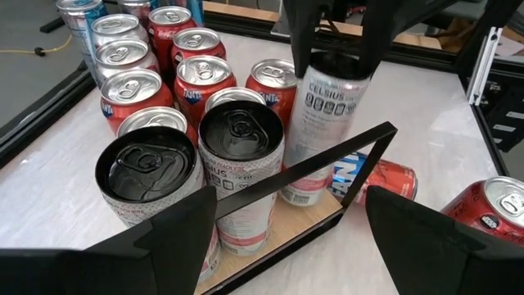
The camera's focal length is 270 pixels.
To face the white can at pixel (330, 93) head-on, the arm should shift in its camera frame up.
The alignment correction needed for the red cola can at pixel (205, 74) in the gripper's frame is 7 cm to the left and 4 cm up.
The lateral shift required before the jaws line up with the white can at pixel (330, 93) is 4 cm to the right.
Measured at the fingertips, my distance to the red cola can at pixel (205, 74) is 19 cm.
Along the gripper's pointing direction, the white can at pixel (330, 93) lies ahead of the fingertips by 10 cm.
